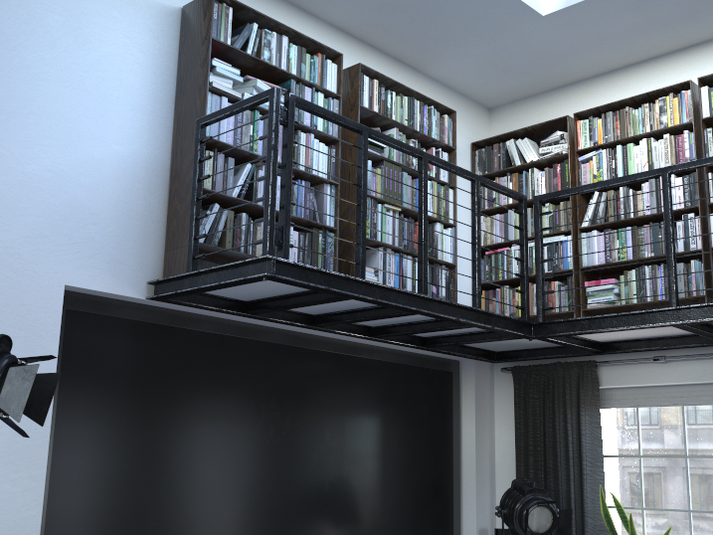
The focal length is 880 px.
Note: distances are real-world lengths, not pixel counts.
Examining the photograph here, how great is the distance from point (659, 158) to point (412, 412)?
2.40 metres

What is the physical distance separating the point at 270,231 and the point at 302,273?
0.89 ft

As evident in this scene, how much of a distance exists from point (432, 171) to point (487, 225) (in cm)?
87

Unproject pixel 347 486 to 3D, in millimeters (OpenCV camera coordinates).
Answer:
(-58, 1401, 5633)

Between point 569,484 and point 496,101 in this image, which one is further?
point 496,101

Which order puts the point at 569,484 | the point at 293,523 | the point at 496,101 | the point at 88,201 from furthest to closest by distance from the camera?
1. the point at 496,101
2. the point at 569,484
3. the point at 293,523
4. the point at 88,201

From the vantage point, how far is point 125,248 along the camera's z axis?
14.8 feet

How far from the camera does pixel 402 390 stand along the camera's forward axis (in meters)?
6.16

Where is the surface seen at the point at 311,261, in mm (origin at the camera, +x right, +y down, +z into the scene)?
(-262, -38, 5141)

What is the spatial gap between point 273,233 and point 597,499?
3.26 m

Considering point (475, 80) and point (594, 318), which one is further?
point (475, 80)

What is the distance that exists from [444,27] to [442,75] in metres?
0.73

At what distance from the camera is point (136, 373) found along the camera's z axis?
4.60 metres

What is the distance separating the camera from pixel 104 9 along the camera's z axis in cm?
463

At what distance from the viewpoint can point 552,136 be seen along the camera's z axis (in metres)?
6.57

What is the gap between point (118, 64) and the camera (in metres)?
4.65

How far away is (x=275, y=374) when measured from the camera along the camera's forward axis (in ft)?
17.4

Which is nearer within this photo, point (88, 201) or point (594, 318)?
point (88, 201)

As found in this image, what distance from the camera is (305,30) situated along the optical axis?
19.0 ft

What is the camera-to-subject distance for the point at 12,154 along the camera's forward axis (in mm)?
4131

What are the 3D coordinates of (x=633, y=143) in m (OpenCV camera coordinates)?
(1.92, -0.86, 6.17)

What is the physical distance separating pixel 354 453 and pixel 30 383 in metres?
2.98

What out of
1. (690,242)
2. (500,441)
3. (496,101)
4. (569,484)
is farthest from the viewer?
(496,101)
